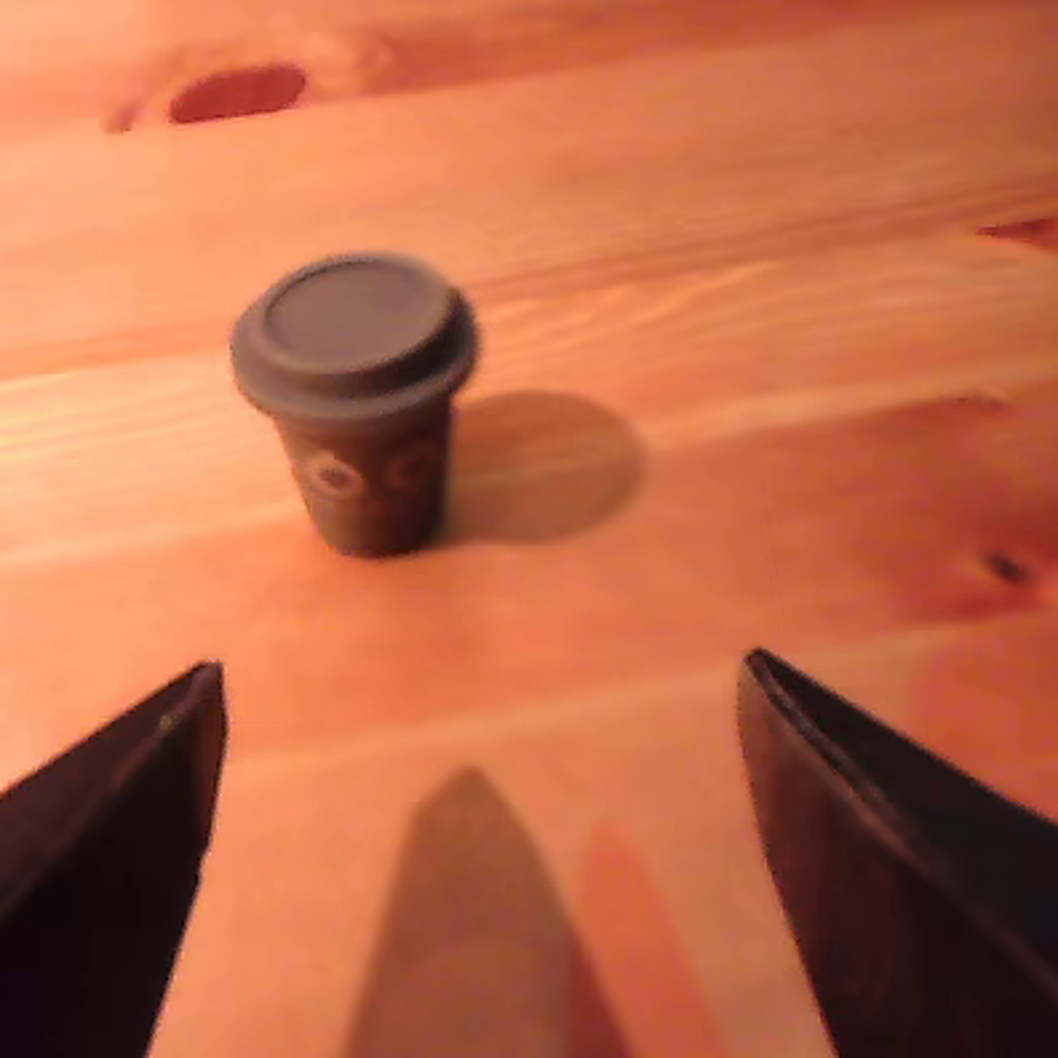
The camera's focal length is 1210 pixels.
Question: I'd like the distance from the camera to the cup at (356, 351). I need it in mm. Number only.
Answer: 166

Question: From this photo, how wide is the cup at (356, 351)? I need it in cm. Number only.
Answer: 3.2

